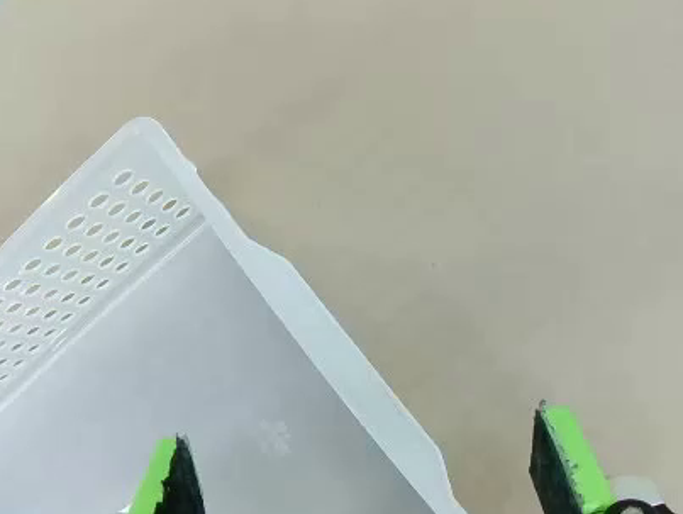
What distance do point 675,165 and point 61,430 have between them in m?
0.299

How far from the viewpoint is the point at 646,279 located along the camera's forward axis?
0.228 m

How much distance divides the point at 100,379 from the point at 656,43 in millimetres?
292

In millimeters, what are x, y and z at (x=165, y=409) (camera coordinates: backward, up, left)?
(-253, -66, 76)

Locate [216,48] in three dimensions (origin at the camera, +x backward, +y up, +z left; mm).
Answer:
(-269, 96, 58)

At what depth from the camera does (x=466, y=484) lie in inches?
9.02

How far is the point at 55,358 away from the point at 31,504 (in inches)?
3.00

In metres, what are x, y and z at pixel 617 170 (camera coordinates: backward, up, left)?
(-0.235, 0.035, -0.114)

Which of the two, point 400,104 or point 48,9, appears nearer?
point 400,104

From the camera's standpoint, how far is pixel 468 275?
9.42 inches

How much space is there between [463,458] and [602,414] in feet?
0.192

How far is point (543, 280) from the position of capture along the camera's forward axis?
23.4cm

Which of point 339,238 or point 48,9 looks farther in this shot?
point 48,9

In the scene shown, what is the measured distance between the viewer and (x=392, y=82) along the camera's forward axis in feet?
0.833

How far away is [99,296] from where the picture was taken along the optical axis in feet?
0.840

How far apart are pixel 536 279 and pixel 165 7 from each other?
214 millimetres

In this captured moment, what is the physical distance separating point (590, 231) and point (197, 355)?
0.171m

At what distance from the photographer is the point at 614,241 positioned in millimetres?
232

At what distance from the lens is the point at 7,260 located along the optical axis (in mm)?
195

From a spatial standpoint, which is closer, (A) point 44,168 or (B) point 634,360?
(B) point 634,360

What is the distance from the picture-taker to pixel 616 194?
0.234m
